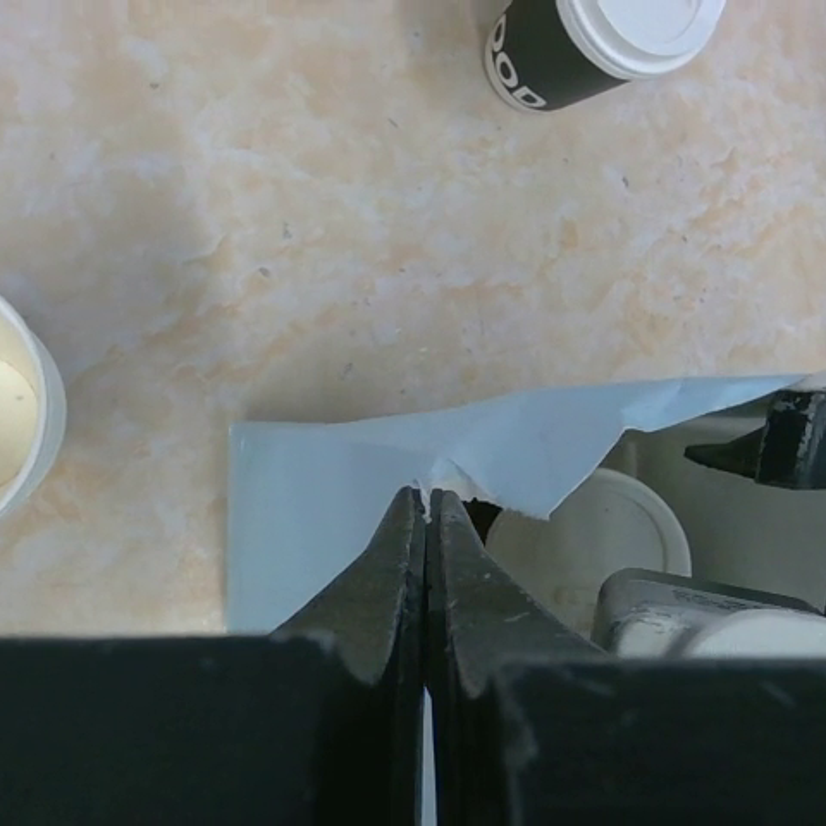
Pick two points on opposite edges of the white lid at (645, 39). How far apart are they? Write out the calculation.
Real size ≈ 6.7 cm
Edges: (573, 39), (708, 39)
Size in pixels = 708 − 573 = 135 px
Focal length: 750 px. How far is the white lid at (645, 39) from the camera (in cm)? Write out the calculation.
Distance from the camera = focal length × real size ÷ size in pixels = 750 × 6.7 ÷ 135 = 37.2 cm
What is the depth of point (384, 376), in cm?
42.1
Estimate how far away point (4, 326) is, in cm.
24.7
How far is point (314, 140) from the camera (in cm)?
41.1
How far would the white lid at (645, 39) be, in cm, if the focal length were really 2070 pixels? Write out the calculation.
Distance from the camera = focal length × real size ÷ size in pixels = 2070 × 6.7 ÷ 135 = 102.7 cm
